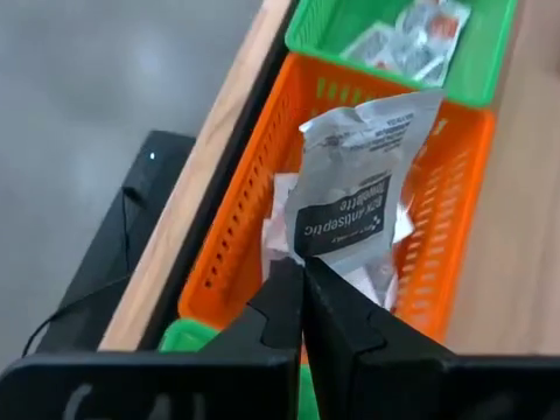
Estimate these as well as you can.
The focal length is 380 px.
Determine the distance from the dark label near <342, 219> to the point at <337, 305>.
(A) 17 mm
(B) 35 mm
B
Check whether the point at <1, 238> lies at a greater depth than the dark label near <342, 219>.
(A) No
(B) Yes
B
In this picture, how far from the camera is the point at <81, 341>?
(A) 297 mm
(B) 532 mm
(C) 165 mm
(D) 954 mm
B
From the point at <272, 53>, how far is the point at <81, 341>?
(A) 956 mm
(B) 3636 mm
(C) 1864 mm
(D) 490 mm
D
